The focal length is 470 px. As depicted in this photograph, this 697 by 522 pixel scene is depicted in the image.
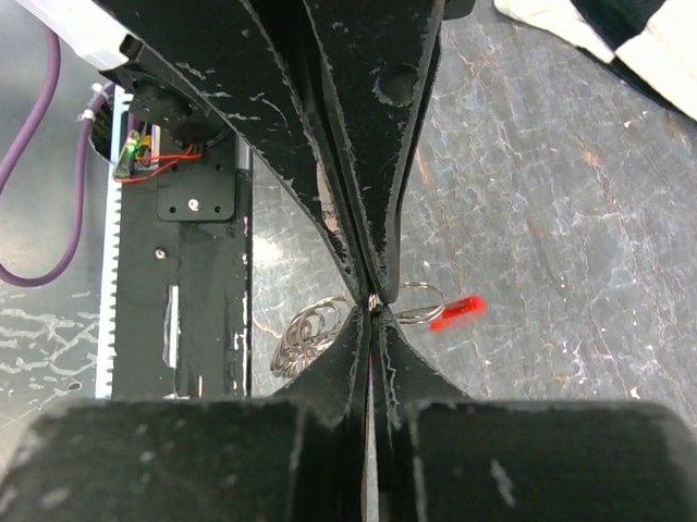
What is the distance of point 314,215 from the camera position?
0.372 ft

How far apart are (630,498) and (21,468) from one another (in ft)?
0.13

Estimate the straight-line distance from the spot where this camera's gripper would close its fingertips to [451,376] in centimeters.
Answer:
29.5

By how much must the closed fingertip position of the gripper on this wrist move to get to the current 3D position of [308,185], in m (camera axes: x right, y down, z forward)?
(-0.016, -0.034, -0.044)

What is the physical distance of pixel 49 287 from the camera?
427mm

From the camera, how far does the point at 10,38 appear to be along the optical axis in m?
0.47

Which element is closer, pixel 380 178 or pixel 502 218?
pixel 380 178

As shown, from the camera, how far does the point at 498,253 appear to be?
43.7 centimetres

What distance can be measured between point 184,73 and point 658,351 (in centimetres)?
48.2

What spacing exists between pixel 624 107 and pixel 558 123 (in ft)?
0.24

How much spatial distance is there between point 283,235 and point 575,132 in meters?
0.31

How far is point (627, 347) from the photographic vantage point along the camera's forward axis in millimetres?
423

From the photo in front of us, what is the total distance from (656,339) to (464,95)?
0.30 meters

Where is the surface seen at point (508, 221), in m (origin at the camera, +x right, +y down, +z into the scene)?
(0.153, -0.038, 0.442)

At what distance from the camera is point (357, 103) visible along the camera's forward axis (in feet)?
0.28

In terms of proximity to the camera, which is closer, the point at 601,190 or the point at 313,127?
the point at 313,127

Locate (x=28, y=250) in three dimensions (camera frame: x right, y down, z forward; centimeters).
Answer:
(-28.2, -0.9, 43.1)

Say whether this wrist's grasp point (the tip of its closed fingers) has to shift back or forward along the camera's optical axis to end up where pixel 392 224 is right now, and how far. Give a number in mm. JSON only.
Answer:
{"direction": "back", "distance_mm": 33}

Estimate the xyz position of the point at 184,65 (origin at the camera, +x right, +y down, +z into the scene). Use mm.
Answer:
(-27, -32, 79)

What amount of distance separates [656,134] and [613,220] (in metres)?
0.11

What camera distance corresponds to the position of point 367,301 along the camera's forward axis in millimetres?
140

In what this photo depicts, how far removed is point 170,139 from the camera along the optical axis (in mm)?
441

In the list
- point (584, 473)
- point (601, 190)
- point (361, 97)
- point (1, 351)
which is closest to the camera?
point (584, 473)

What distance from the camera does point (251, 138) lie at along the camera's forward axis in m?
0.10

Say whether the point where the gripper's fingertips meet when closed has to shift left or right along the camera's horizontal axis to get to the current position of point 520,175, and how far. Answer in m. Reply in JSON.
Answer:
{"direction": "right", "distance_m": 0.160}

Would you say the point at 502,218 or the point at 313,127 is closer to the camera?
the point at 313,127

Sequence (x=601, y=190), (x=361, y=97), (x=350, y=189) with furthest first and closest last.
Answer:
(x=601, y=190) > (x=350, y=189) > (x=361, y=97)
